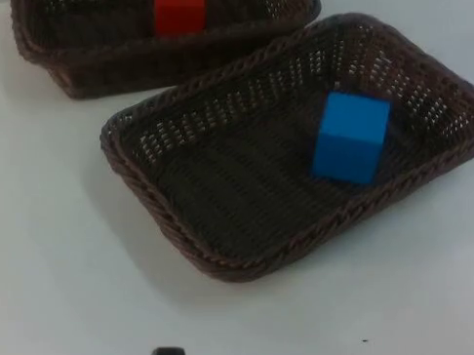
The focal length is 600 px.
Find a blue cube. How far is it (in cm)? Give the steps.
Position in the image: (349, 144)
Edges: (342, 180), (359, 96)
Apparent span = sqrt((359 - 342)^2 + (180 - 96)^2) = 86 px
Actual span ≈ 6.9 cm
Depth = focal length * actual span / apparent span = 600 * 6.9 / 86 = 48.1 cm
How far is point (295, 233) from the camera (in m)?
0.474
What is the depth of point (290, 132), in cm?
55.0
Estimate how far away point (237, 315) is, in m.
0.447
